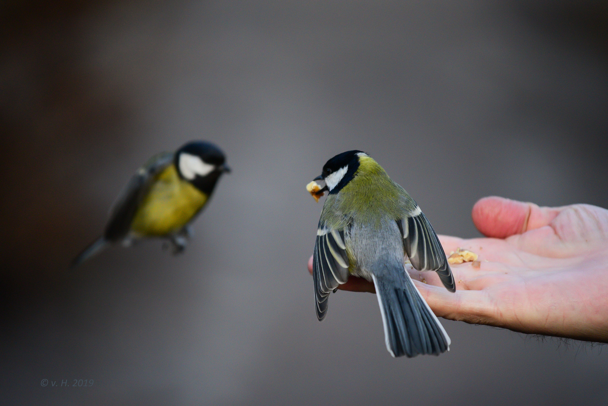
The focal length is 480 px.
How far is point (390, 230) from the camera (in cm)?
28.7
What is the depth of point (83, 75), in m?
0.269
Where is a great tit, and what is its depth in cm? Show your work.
Pixel: (378, 250)
Opposite edges: (336, 156), (425, 353)
Span in pixels = √((425 - 336)² + (353 - 156)²) = 216 px
Physical span ≈ 12.8 cm
Distance from the camera = focal length · physical span / span in pixels = 480 · 12.8 / 216 = 28.4 cm
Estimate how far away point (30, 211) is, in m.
0.231
